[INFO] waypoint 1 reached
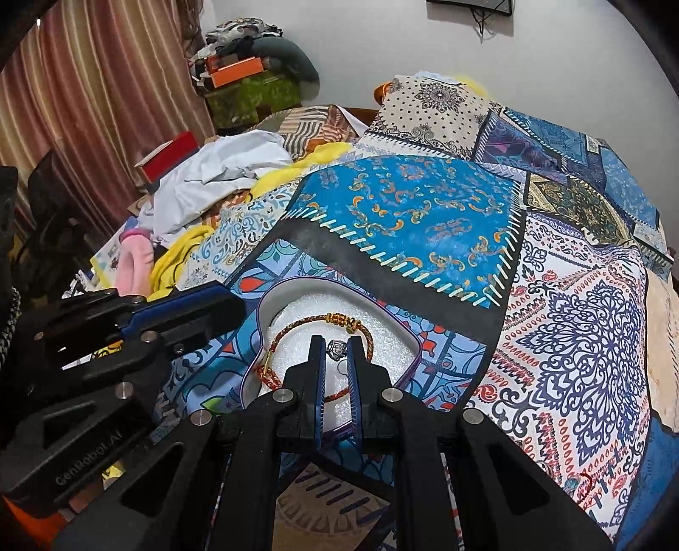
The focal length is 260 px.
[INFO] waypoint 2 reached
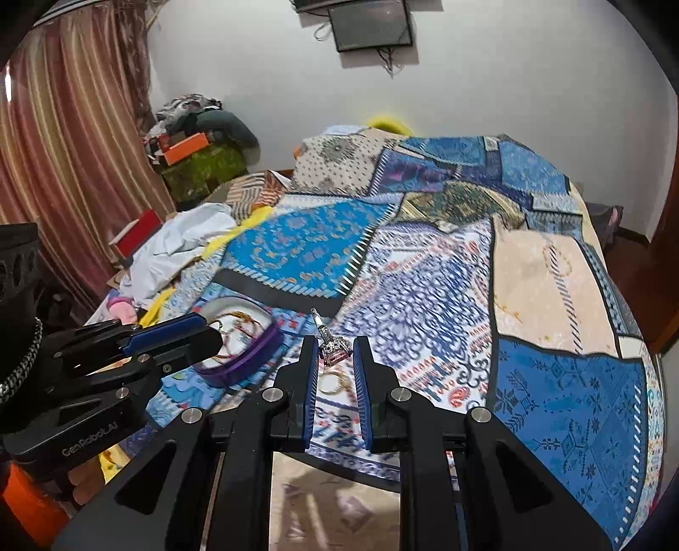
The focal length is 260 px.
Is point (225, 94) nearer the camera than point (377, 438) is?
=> no
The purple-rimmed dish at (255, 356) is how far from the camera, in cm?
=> 24.0 centimetres
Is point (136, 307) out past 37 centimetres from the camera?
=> yes
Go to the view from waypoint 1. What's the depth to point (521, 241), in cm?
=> 19.3 centimetres
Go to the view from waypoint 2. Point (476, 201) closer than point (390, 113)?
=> yes
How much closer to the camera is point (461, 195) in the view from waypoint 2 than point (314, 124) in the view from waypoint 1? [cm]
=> 41.3 centimetres
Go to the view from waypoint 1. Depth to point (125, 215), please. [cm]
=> 119.8 centimetres
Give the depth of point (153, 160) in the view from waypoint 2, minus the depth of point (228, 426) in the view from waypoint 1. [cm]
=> 127.1 centimetres
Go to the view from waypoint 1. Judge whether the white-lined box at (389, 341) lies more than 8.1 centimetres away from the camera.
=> yes
